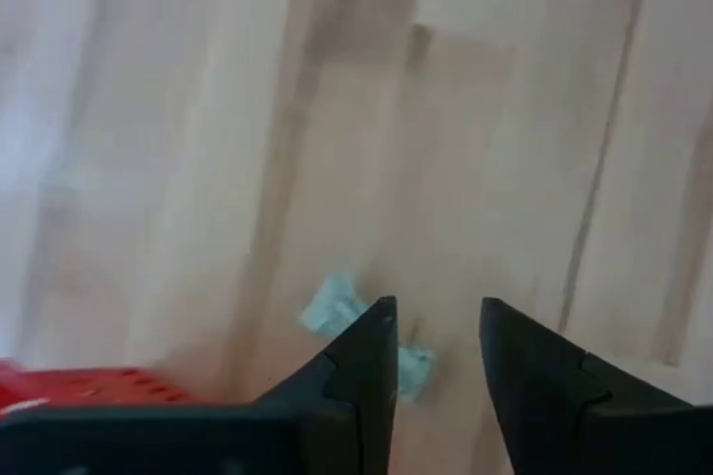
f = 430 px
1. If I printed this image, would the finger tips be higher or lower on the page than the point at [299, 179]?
lower
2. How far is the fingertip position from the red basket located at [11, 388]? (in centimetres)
~13cm
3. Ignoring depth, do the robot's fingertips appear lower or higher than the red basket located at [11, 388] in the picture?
higher
